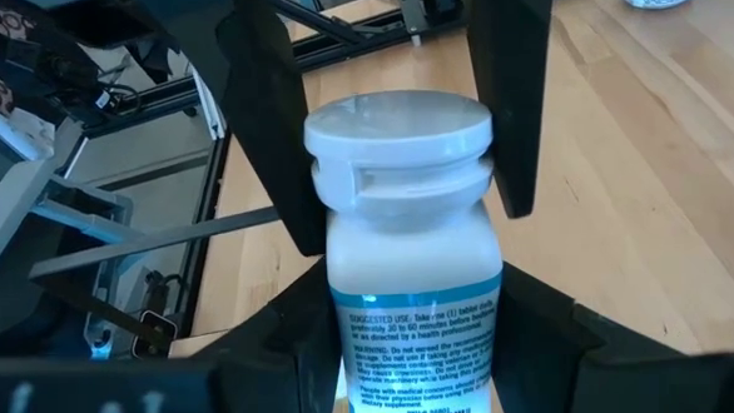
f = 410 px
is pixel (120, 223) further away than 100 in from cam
no

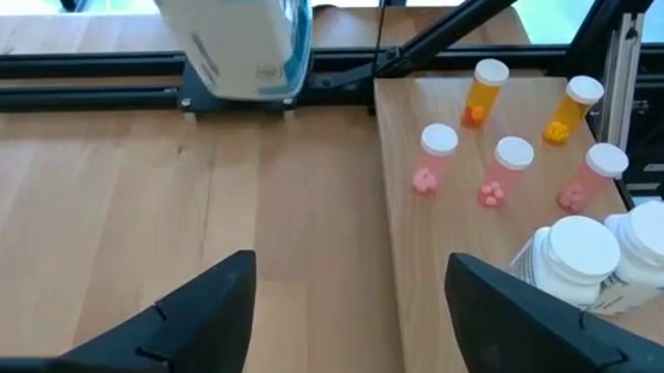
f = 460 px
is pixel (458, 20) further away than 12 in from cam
yes

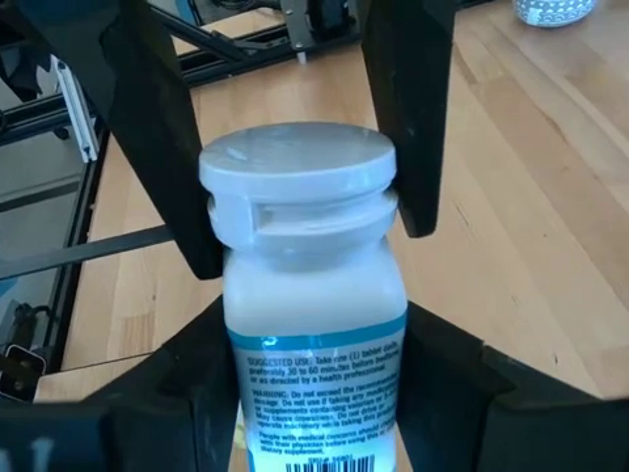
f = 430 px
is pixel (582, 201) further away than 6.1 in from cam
yes

